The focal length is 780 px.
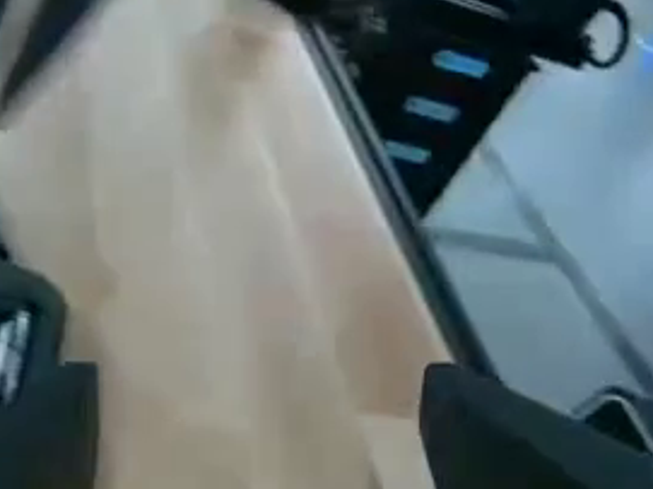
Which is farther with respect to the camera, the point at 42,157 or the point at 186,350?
the point at 42,157

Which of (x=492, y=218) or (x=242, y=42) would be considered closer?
(x=242, y=42)

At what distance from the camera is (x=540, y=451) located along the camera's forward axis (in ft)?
0.268

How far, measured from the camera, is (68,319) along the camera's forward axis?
0.769ft

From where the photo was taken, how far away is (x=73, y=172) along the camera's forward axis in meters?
0.288

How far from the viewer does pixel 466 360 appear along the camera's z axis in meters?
0.312

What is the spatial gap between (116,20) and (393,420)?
0.255m

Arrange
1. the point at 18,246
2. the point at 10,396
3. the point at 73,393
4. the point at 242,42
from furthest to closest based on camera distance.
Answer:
the point at 242,42 > the point at 18,246 > the point at 10,396 > the point at 73,393

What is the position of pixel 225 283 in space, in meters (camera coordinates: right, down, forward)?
(-0.037, 0.014, 0.282)

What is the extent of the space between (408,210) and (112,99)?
5.85 inches

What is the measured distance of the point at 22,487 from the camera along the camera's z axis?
0.069m

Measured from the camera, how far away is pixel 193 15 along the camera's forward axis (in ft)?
1.446

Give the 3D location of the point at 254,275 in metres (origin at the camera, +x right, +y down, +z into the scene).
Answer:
(-0.028, 0.012, 0.293)

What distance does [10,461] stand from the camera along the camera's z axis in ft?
0.230

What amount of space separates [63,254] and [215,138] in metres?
0.117

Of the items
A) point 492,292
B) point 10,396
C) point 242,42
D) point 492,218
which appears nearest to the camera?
point 10,396

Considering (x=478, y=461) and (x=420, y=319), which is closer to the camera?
(x=478, y=461)

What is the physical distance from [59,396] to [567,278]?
2.049 m

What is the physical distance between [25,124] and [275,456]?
166 mm

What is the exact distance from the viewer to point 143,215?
0.289m

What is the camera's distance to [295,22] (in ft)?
1.631

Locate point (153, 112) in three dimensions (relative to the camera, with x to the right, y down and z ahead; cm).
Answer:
(-7.9, -6.0, 34.7)
